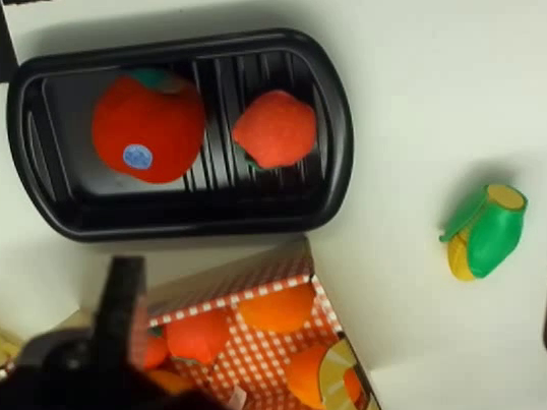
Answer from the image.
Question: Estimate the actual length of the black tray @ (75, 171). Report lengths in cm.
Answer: 26.3 centimetres.

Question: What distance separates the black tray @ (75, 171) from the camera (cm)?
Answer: 60.9 centimetres.

